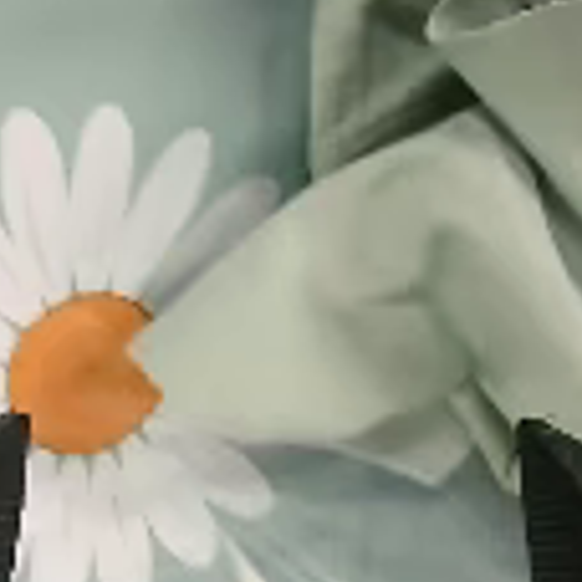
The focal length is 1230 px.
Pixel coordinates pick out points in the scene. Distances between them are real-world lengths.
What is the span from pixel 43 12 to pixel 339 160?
0.08 metres

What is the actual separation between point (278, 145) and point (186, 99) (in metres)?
0.03

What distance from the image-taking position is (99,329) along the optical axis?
0.27 m

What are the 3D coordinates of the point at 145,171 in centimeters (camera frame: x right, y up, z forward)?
(-3.2, 2.6, 26.6)

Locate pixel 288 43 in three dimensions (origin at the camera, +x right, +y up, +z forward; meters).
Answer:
(-0.001, 0.056, 0.277)

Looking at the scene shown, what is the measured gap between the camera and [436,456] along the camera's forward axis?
31.6cm

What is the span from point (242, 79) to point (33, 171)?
0.05 metres

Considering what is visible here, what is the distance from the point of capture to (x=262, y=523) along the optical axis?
0.987 ft

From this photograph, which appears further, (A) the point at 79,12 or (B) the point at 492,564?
(B) the point at 492,564

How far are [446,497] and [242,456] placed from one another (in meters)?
0.07

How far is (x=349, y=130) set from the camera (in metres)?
0.29

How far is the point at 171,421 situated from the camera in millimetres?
282

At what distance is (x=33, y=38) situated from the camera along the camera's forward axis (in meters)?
0.25

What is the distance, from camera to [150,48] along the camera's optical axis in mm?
261

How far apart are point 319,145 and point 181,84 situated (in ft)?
0.12

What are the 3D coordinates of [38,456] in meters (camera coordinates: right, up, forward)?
(-0.055, -0.036, 0.266)

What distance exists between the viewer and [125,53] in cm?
25.8

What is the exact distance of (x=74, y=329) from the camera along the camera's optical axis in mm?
264

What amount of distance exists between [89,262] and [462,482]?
0.415 ft

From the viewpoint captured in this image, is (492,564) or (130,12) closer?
(130,12)
